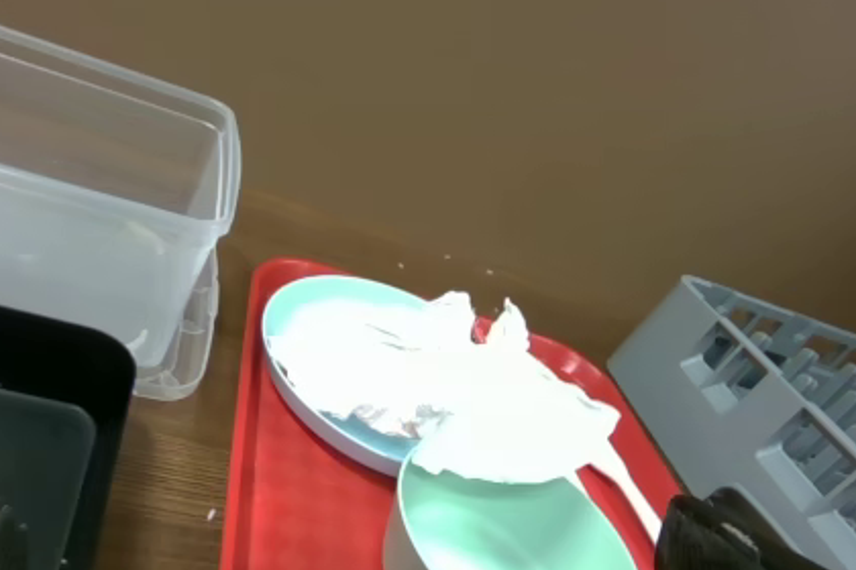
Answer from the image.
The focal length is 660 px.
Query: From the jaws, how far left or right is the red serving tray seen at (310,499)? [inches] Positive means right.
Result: -0.6
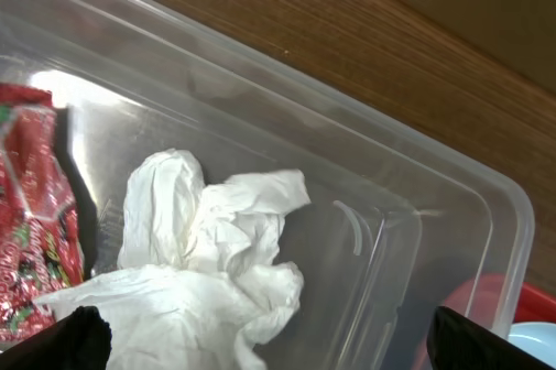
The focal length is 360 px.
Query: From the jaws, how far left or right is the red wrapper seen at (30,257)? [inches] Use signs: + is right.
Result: -5.1
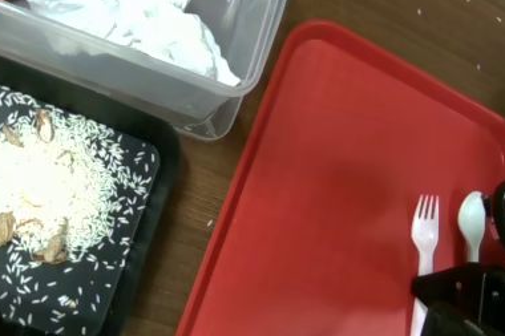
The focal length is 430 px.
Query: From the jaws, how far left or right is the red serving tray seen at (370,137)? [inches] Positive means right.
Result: 6.0
